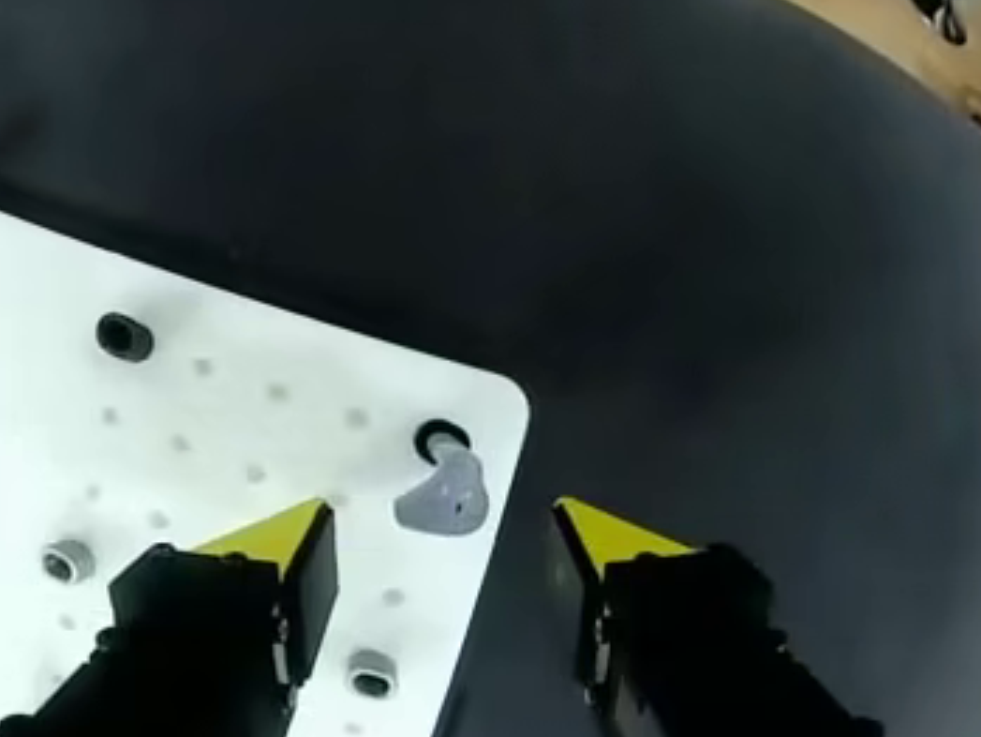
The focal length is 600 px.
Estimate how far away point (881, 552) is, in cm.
15.6
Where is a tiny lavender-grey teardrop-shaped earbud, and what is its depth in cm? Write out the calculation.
Location: (439, 496)
Edge pixels: (428, 533), (471, 450)
Size in the image = √((471 - 428)² + (533 - 450)²) = 93 px
Real size ≈ 1.8 cm
Distance = focal length · real size / size in the image = 600 · 1.8 / 93 = 11.6 cm
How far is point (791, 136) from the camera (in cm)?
18.5
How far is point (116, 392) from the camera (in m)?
0.131
